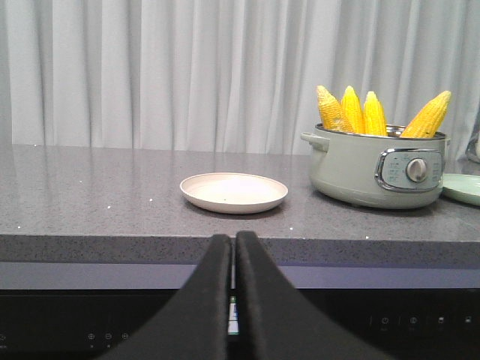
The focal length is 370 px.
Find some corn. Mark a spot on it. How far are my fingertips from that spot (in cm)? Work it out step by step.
Where the fingertips would meet: at (232, 256), depth ≈ 12.0 cm
Corn: at (425, 124), depth ≈ 69.9 cm
Ahead = object depth - fingertip depth = 69.9 - 12.0 = 57.9 cm
Right of the fingertips ≈ 36.0 cm
Down from the fingertips ≈ -10.4 cm
Straight-line distance = √(ahead² + right² + down²) = √(57.9² + 36.0² + (-10.4)²) = 69.0 cm
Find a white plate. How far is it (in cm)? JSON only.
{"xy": [229, 193], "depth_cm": 69.8}
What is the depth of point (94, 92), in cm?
109.0
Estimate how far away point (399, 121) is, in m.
1.141
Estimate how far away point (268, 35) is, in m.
1.067
